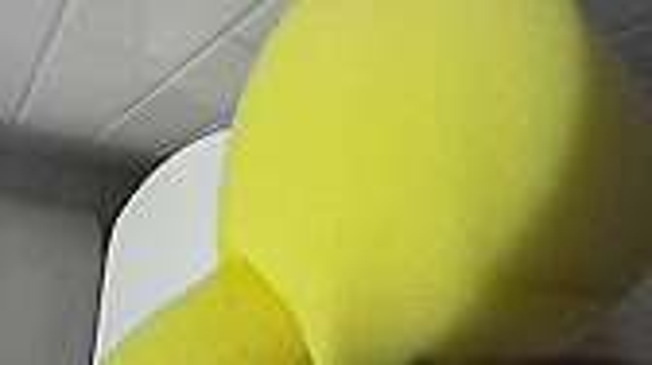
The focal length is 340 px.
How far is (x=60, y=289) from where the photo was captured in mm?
449

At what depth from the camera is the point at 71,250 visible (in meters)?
0.472

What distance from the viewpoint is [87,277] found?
18.62 inches

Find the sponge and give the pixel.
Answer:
(417, 176)

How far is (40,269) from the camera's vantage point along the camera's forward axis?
44.1 cm

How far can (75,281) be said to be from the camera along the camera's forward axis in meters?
0.463

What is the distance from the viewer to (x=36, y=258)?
17.40 inches

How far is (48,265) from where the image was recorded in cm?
44.8
